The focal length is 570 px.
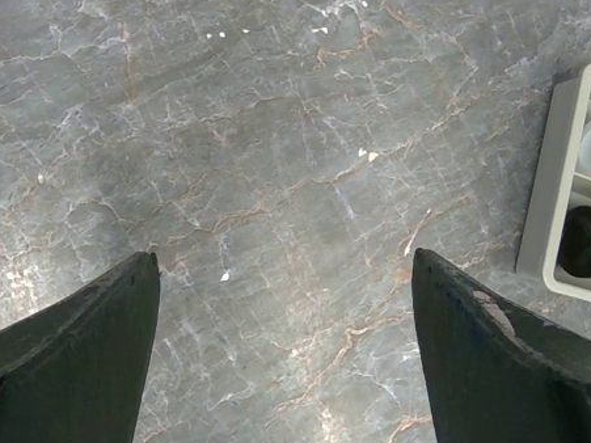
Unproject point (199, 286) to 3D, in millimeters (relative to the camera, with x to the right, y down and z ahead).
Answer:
(-51, 34, 305)

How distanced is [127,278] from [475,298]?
0.070 meters

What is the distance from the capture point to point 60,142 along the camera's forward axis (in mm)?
282

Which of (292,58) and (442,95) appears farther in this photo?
(442,95)

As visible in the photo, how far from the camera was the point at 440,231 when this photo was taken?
349mm

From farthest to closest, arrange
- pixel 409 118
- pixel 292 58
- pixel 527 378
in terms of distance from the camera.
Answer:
pixel 409 118
pixel 292 58
pixel 527 378

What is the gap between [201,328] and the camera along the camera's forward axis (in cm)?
30.5

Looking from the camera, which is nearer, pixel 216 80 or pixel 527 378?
pixel 527 378

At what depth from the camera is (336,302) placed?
0.329 meters

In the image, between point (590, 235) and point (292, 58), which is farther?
point (590, 235)

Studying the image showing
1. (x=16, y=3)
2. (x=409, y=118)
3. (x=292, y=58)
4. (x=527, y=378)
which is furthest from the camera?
(x=409, y=118)

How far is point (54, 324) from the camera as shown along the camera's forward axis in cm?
9.5

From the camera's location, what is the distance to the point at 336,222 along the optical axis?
32.8cm

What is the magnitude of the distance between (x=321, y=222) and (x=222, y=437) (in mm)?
129

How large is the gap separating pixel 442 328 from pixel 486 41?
29.2 centimetres

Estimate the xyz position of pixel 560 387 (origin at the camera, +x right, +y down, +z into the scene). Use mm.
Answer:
(32, 20, 69)

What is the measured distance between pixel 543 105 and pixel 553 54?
3.7 centimetres

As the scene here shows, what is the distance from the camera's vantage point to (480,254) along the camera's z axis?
359 millimetres

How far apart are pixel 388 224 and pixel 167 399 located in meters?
0.157

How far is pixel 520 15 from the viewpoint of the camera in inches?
14.44

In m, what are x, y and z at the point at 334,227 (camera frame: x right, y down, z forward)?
(0.023, 0.003, 0.328)

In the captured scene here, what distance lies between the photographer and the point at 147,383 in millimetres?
297

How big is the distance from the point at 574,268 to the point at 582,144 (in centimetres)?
8.0
